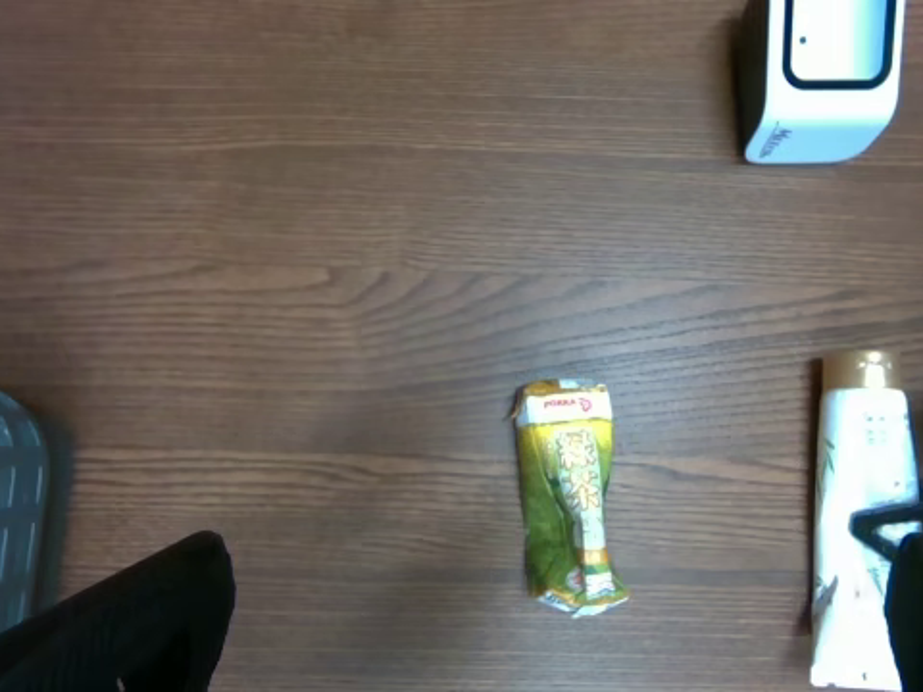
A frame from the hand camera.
Relative to my fingers, the white tube at (868, 468) is on my right.
Depth-wise, along the approach, the white tube at (868, 468) lies in front of the fingers by 0.243 m.
The left/right displacement of the green packet at (566, 421) relative to the tool tip is 0.010 m right.
The distance from the camera to the green packet at (566, 421) is 0.371 m.
